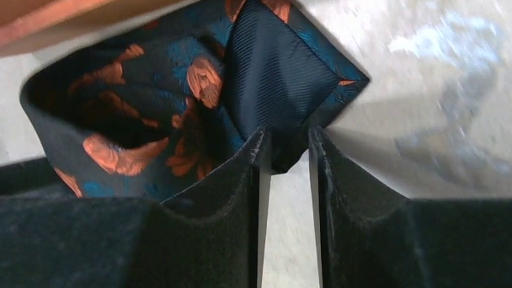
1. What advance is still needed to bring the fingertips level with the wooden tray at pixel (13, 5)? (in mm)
around 71 millimetres
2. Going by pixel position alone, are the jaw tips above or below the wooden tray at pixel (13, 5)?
below
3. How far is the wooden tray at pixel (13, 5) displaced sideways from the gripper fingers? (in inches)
left: 6 inches
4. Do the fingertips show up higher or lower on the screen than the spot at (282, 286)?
higher
